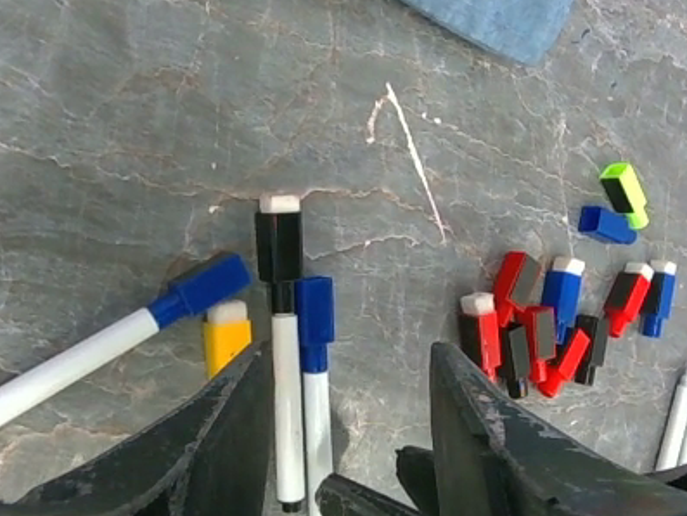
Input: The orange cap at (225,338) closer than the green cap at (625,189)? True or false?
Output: True.
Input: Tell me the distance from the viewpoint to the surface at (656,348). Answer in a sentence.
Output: The depth is 14.4 inches.
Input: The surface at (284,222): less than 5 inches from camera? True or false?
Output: False.
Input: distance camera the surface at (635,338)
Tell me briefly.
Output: 14.0 inches, roughly.
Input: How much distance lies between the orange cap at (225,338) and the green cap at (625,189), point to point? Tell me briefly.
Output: Looks like 8.4 inches.
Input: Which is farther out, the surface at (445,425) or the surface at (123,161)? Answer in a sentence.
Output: The surface at (123,161) sits farther back.
